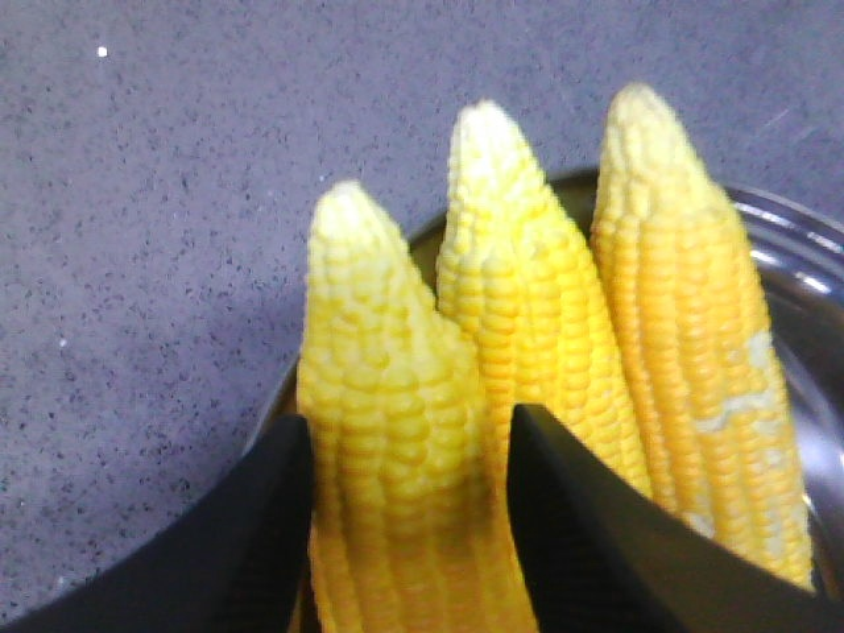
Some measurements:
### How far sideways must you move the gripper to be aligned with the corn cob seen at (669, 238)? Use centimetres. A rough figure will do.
7 centimetres right

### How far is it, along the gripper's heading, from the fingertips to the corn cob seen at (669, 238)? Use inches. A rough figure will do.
2 inches

